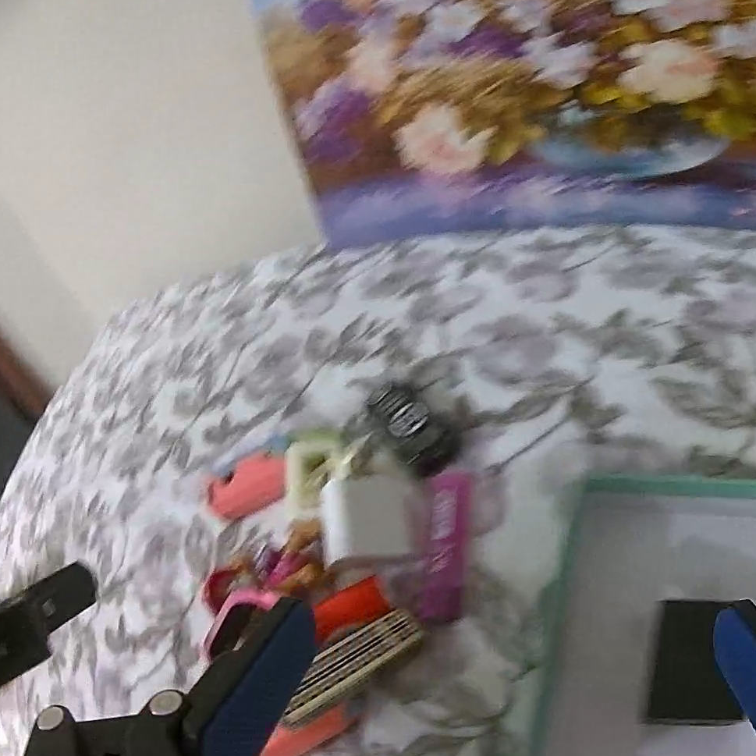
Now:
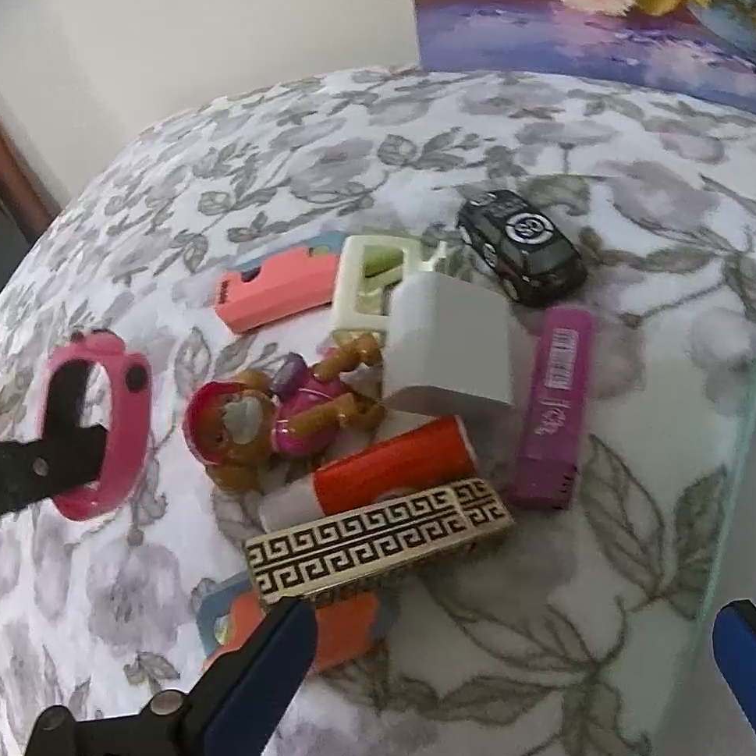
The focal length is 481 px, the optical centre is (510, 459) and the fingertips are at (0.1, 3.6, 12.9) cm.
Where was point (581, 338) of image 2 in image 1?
[459, 494]
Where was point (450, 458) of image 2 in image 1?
[376, 602]
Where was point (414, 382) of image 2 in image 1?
[344, 555]
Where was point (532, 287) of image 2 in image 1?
[418, 462]
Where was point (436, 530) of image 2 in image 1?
[372, 648]
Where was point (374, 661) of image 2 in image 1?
[353, 735]
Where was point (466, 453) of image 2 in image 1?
[384, 598]
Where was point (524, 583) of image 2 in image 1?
[440, 672]
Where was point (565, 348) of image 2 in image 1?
[447, 504]
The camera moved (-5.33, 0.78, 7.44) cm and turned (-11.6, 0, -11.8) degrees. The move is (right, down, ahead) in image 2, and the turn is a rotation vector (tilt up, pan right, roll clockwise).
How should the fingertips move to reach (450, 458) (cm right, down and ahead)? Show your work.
Match in image 1: (376, 602)
Lens distortion: too large to triangulate
Depth: about 14.9 cm
Right of the camera = (x - centre x) * depth / focal length = (450 - 510) * 14.9 / 481 = -1.9 cm
Down from the camera = (y - centre y) * depth / focal length = (458 - 459) * 14.9 / 481 = 0.0 cm
Offset = (right, down, depth) - fingertips = (-1.9, 0.0, 14.9) - (0.1, 3.6, 12.9) = (-2.0, -3.6, 2.0) cm
Between the fingers? no
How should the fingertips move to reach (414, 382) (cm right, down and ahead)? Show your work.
Match in image 1: (344, 555)
Lens distortion: too large to triangulate
Depth: about 14.1 cm
Right of the camera = (x - centre x) * depth / focal length = (414 - 510) * 14.1 / 481 = -2.8 cm
Down from the camera = (y - centre y) * depth / focal length = (382 - 459) * 14.1 / 481 = -2.3 cm
Offset = (right, down, depth) - fingertips = (-2.8, -2.3, 14.1) - (0.1, 3.6, 12.9) = (-2.9, -5.9, 1.2) cm
Between the fingers? no
